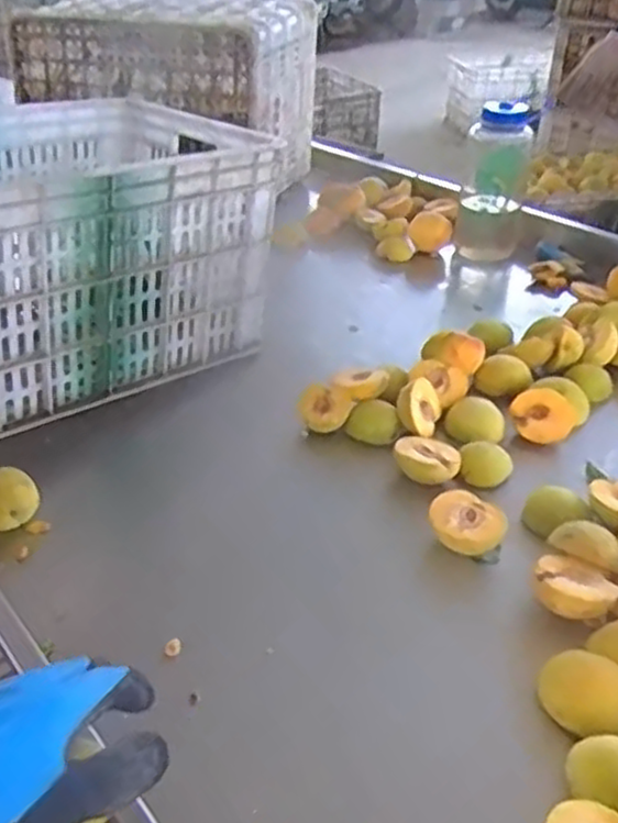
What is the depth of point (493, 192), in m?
1.26
